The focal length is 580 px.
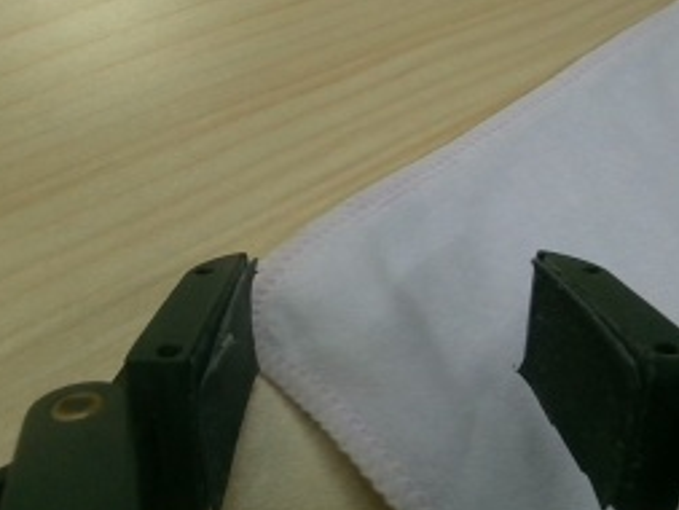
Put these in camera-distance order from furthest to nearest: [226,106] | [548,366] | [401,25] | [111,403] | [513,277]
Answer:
[401,25]
[226,106]
[513,277]
[548,366]
[111,403]

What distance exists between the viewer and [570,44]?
181 mm

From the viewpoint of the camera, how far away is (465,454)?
0.306 ft

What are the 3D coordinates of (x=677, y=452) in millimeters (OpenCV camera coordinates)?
(40, 24, 69)

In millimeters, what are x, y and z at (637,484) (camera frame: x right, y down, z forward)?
(36, 28, 71)

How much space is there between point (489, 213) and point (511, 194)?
0.050 ft

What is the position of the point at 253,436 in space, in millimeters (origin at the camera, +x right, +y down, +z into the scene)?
(-16, 34, 108)

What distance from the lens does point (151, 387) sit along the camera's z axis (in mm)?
68

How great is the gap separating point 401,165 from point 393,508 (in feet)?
0.27

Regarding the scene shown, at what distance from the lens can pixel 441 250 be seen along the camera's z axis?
118mm

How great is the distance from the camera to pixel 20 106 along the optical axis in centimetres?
13.4

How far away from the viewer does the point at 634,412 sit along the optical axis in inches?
2.69

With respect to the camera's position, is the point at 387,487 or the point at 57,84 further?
the point at 57,84

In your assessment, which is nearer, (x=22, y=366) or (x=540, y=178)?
(x=22, y=366)

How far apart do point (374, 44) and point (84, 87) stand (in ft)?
0.26

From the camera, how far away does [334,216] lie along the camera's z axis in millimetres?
132

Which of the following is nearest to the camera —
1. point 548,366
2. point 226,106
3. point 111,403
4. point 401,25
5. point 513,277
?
point 111,403

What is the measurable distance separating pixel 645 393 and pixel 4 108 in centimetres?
13.9

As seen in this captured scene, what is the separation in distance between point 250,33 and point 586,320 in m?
0.12

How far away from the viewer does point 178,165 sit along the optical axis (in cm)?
13.3

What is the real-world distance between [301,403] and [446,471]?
1.05 inches

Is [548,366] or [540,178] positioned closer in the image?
[548,366]

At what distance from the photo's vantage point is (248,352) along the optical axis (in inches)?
3.63
